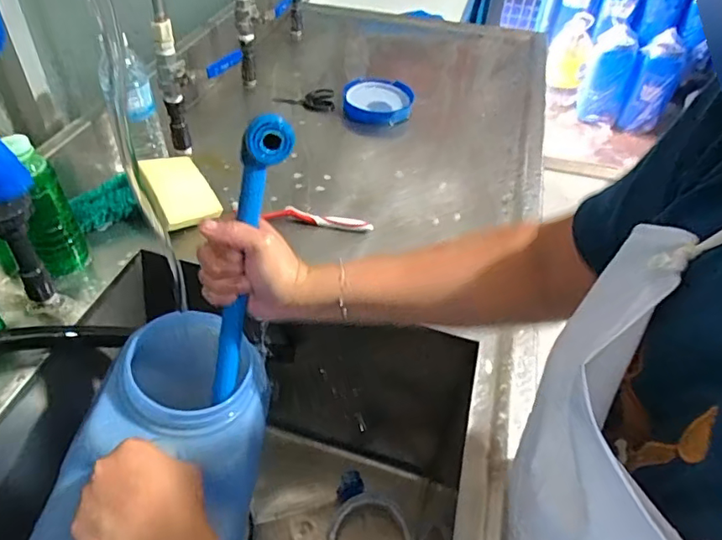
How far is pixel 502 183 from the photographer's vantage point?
0.79 metres

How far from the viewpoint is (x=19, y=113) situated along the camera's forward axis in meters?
0.69

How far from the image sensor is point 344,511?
785 mm

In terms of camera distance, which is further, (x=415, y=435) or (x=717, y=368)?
(x=415, y=435)

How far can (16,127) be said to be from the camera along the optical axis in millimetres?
704

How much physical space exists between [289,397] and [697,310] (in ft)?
2.37

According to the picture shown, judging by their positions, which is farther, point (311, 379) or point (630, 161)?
point (630, 161)

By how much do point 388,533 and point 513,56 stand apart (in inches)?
35.76

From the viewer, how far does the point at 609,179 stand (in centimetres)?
227.5

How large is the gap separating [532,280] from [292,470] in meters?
0.57

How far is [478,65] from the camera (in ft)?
3.51

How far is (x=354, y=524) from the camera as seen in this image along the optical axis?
2.673 ft

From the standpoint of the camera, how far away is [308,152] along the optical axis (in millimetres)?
817

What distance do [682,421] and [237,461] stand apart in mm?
370

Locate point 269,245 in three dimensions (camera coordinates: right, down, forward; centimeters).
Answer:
(-7.6, -2.1, 43.3)

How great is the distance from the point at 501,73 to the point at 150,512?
0.99 meters

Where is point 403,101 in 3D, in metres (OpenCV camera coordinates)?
(0.075, -0.303, 0.932)

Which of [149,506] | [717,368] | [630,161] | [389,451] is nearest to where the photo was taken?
[717,368]

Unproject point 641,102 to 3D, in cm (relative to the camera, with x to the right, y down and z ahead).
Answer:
(132.8, -80.2, 254.0)

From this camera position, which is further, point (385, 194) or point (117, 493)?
point (385, 194)

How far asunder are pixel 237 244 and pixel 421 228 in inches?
13.25

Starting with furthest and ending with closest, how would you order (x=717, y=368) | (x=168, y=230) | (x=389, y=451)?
1. (x=389, y=451)
2. (x=168, y=230)
3. (x=717, y=368)

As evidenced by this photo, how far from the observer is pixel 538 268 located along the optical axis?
1.410 feet
